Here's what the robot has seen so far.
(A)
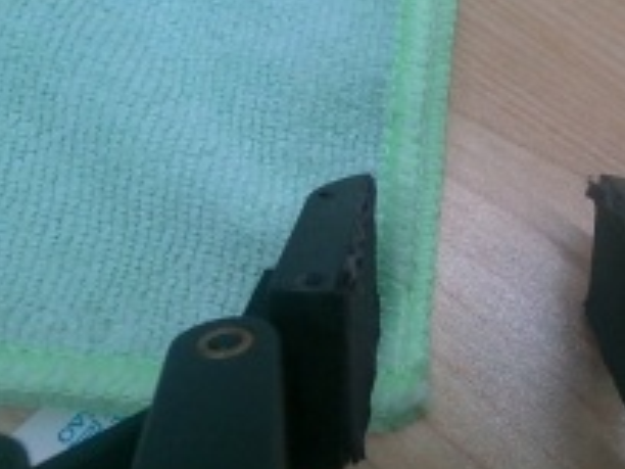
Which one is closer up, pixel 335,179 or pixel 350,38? pixel 335,179
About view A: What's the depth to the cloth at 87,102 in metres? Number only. 0.121
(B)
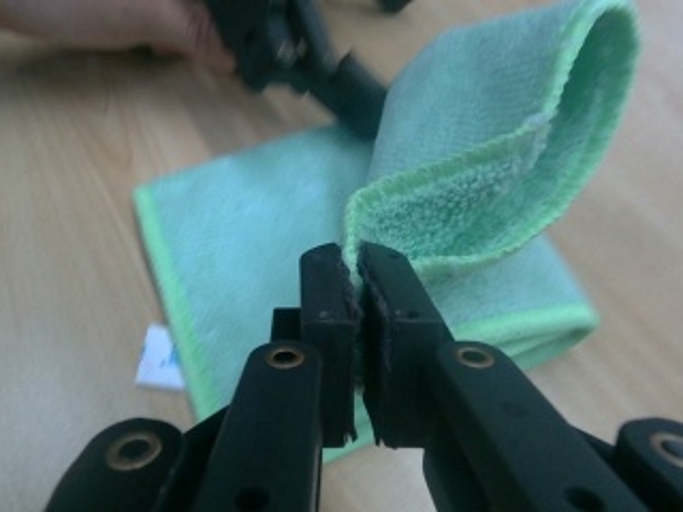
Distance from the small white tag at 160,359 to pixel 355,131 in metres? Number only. 0.123
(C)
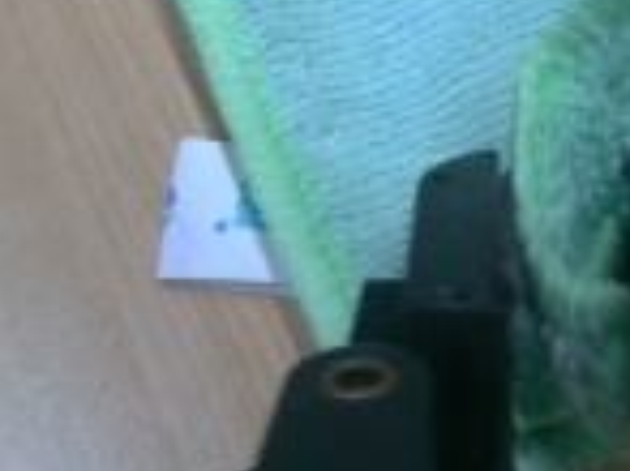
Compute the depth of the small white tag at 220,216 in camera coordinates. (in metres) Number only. 0.141
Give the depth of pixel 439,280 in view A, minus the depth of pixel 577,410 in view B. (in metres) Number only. -0.043
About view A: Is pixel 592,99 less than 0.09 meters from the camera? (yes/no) No
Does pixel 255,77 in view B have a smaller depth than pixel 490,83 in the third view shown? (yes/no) No
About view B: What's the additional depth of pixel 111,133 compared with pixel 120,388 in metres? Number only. 0.059
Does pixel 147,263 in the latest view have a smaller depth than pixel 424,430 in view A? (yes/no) No
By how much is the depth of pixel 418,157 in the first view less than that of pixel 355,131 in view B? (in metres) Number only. 0.085
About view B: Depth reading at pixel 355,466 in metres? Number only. 0.145
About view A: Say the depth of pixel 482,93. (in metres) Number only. 0.122
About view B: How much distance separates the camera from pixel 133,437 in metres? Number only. 0.056
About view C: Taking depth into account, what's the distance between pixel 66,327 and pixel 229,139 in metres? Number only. 0.035
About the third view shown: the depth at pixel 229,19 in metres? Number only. 0.147
